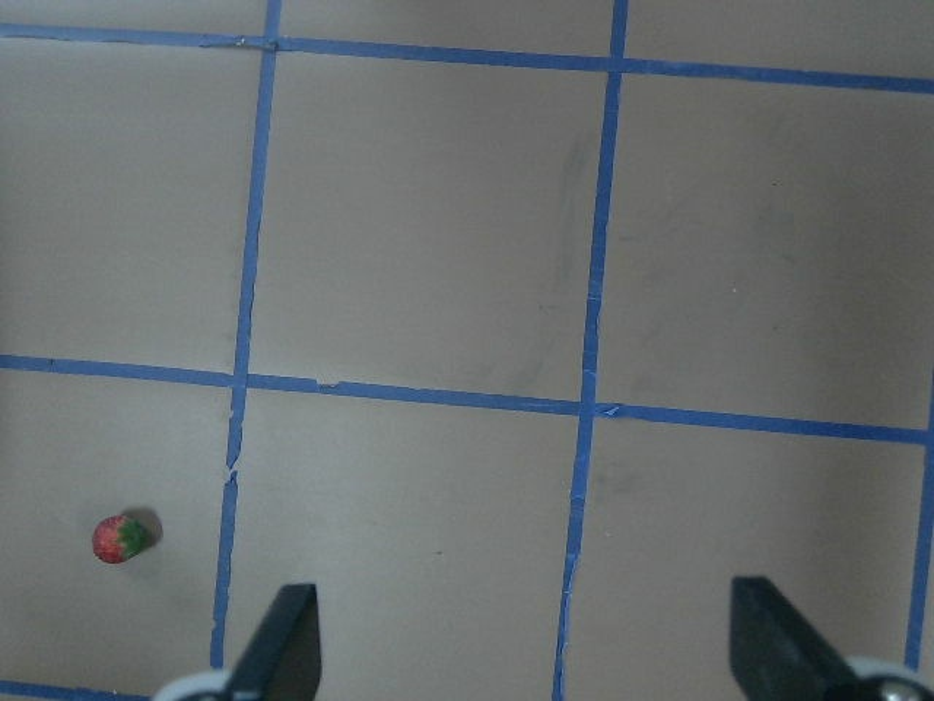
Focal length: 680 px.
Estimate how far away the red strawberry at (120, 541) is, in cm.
46.3
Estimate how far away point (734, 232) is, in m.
0.464
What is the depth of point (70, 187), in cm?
48.1
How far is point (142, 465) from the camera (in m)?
0.481
